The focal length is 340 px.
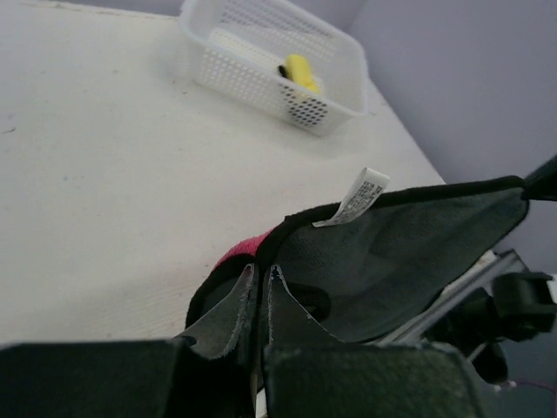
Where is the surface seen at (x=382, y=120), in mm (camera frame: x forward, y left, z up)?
(812, -236, 219)

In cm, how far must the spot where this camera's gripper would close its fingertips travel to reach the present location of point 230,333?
7.2

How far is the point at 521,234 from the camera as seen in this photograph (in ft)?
2.478

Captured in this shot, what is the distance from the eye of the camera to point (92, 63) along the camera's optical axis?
20.46 inches

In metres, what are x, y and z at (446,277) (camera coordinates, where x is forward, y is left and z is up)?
(0.305, -0.147, -0.059)

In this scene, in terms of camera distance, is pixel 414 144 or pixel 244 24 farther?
pixel 414 144

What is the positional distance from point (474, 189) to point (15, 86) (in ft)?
1.832

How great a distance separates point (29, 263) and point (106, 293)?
0.083m

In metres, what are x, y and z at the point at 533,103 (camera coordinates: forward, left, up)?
(0.682, -0.506, 0.221)

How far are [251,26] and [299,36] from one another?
103mm

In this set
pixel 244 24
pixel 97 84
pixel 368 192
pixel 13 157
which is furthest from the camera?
pixel 244 24

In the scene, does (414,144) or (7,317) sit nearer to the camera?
(7,317)

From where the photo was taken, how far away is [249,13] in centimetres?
69.0

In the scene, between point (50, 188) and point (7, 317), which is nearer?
point (7, 317)

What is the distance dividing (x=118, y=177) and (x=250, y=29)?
454mm

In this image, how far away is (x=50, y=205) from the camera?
1.285 ft

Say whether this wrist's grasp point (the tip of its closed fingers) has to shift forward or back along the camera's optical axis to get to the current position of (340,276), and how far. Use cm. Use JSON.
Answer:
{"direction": "forward", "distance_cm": 10.4}

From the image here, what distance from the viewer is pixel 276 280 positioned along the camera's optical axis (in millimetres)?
118

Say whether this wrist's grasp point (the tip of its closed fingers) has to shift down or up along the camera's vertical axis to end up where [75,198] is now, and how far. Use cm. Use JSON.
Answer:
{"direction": "up", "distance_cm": 4.1}

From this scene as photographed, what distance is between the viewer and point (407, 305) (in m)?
0.313

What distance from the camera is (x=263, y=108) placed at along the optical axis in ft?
2.046

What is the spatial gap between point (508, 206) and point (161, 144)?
1.443 feet

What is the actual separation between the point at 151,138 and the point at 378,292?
38.8cm

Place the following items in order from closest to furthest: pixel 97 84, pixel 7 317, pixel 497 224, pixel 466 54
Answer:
pixel 497 224, pixel 7 317, pixel 97 84, pixel 466 54

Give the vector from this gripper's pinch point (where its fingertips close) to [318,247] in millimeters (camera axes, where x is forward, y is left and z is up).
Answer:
(57, -29, 3)

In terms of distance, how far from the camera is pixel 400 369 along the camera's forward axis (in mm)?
32

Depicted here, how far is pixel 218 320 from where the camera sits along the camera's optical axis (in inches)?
3.38
